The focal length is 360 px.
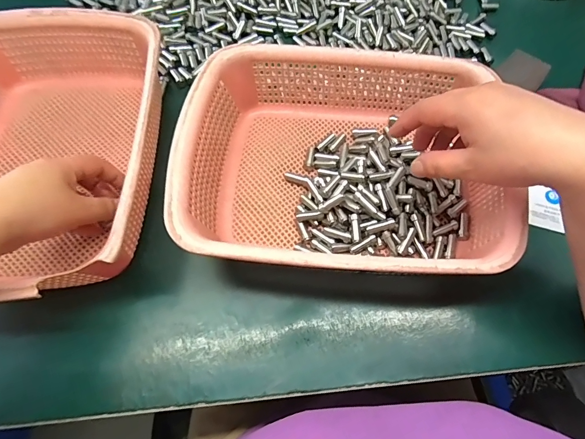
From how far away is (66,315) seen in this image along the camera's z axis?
0.350 metres

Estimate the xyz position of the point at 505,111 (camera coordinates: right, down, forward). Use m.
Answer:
(0.134, -0.068, 0.213)

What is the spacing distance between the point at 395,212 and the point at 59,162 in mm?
281

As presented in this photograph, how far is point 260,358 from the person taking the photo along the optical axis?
314mm

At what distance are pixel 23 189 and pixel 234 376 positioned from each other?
207 millimetres

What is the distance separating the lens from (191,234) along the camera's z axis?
0.286m

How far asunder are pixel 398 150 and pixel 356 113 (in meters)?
0.071

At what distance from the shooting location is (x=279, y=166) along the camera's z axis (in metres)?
0.386

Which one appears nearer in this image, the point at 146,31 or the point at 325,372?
the point at 325,372

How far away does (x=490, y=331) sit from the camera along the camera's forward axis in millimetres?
307

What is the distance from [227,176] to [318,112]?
0.123 meters

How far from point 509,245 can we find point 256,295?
0.220 metres

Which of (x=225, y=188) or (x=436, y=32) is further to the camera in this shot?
(x=436, y=32)

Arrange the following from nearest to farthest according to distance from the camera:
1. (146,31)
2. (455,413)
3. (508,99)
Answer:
(508,99) < (455,413) < (146,31)

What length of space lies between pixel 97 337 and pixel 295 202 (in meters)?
0.212

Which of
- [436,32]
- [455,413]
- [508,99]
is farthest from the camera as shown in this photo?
[436,32]

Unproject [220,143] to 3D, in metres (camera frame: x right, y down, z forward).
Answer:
(-0.069, -0.076, 0.371)

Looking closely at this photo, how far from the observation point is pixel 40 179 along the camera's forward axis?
28.8 centimetres

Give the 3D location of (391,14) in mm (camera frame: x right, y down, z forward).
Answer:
(129, -266, 456)

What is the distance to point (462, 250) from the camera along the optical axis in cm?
33.0

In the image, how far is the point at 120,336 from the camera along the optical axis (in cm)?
33.9

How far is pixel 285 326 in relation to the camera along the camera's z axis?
0.322m

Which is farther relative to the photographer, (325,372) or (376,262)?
(325,372)
